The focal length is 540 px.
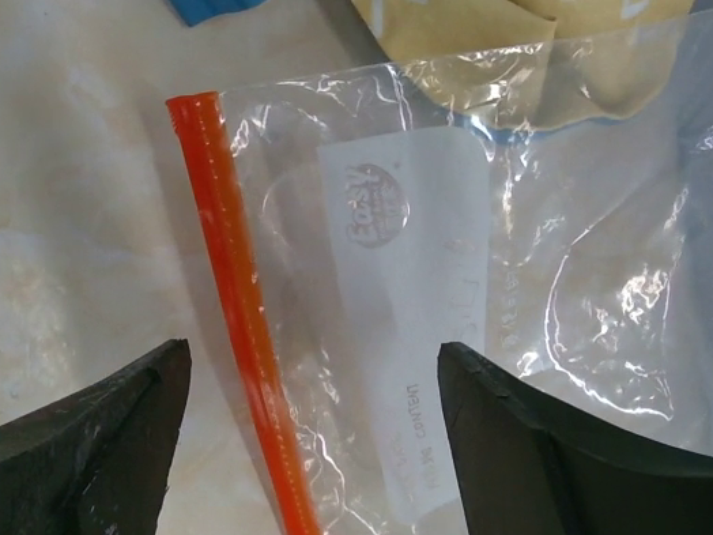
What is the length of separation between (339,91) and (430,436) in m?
0.136

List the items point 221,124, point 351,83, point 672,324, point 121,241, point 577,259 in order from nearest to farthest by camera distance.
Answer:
point 221,124 < point 121,241 < point 351,83 < point 577,259 < point 672,324

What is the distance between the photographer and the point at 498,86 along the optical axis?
16.9 centimetres

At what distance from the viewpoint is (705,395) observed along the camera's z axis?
0.910 ft

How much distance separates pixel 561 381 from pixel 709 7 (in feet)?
0.571

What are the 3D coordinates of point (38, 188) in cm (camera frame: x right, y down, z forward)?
(-9.3, -2.3, 15.1)

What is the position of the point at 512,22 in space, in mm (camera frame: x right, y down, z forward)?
(44, -70, 155)

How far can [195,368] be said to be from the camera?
0.175 metres

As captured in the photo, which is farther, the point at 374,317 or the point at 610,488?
the point at 374,317

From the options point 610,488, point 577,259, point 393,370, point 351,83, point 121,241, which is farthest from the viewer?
point 577,259

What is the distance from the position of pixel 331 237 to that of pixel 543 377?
11.7cm

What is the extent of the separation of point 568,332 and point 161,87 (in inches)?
7.42

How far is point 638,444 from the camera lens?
82mm

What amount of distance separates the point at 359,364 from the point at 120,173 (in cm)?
10.5

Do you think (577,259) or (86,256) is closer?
(86,256)

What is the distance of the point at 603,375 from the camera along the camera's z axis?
0.811 ft

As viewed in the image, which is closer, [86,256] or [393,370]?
[86,256]

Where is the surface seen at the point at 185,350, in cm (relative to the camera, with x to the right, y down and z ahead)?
(-5.3, 2.6, 16.2)

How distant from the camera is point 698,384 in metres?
0.274

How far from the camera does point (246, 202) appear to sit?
0.172m

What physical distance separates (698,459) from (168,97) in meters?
0.157

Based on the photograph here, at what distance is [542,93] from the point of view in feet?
0.566

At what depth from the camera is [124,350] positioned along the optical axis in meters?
0.166
